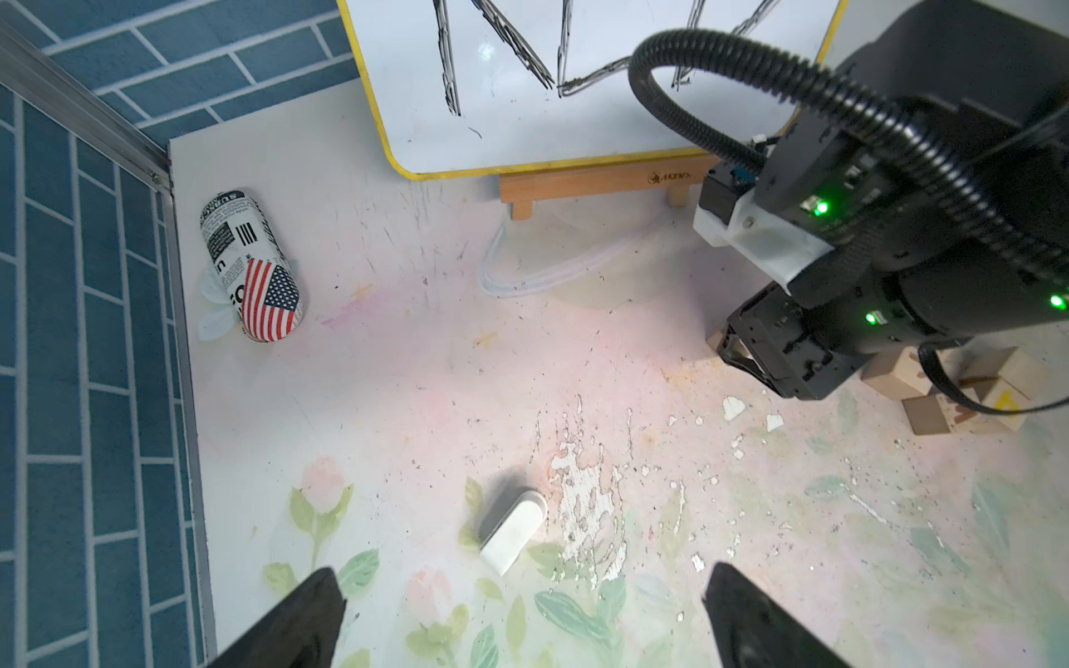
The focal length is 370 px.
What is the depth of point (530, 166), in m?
0.332
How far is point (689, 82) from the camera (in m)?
0.290
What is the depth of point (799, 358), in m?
0.214
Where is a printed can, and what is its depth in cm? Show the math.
Position in the image: (251, 272)
Opposite edges: (221, 280), (281, 251)
Apparent size = sqrt((281 - 221)^2 + (280 - 251)^2) = 67 px
Actual size: about 6.4 cm
Distance from the camera = focal length * actual size / apparent size = 370 * 6.4 / 67 = 35.3 cm
